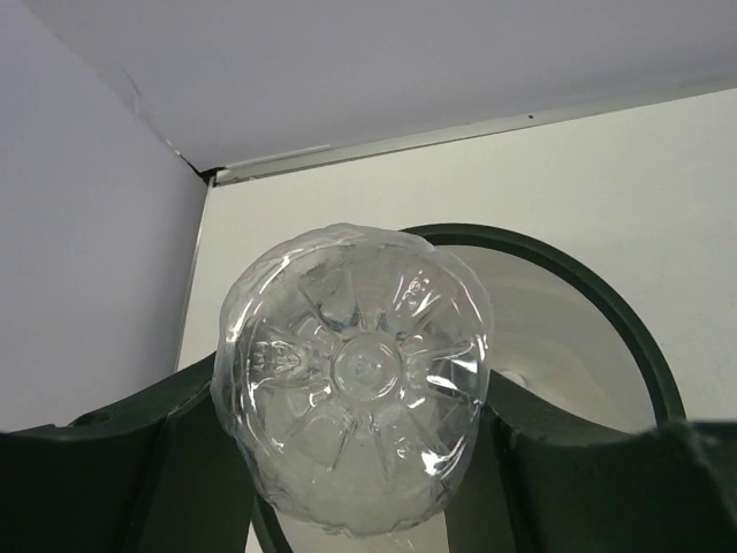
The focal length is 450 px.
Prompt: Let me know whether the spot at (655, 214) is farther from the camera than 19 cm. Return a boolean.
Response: true

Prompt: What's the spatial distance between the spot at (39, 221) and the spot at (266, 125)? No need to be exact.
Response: 29 cm

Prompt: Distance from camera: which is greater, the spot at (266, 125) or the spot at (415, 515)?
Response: the spot at (266, 125)

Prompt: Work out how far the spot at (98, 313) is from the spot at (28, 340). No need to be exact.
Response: 8 cm

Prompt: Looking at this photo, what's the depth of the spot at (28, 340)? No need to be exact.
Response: 42 cm

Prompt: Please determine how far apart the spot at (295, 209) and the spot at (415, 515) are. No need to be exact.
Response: 54 cm

